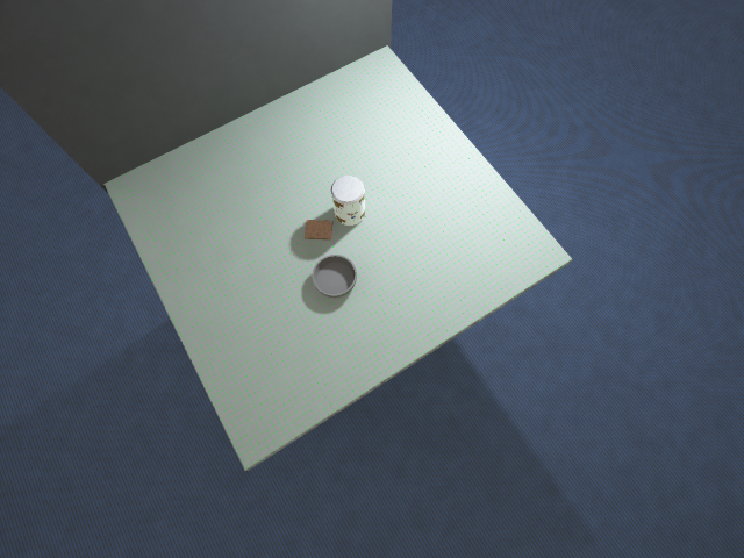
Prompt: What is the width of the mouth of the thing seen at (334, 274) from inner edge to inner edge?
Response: around 9.2 cm

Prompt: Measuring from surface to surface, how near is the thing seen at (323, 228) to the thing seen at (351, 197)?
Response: around 1.1 cm

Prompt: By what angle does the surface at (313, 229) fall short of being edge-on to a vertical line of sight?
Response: around 90 degrees

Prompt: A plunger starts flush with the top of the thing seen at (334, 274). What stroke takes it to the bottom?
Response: around 2.6 cm

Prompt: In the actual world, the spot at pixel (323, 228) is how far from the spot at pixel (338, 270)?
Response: around 11.3 cm

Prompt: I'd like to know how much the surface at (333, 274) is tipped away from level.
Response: around 0 degrees

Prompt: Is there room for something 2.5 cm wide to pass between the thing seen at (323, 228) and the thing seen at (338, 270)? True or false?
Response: true

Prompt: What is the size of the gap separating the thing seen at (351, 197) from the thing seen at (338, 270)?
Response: around 8.9 cm

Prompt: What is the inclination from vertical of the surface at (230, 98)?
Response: around 0 degrees

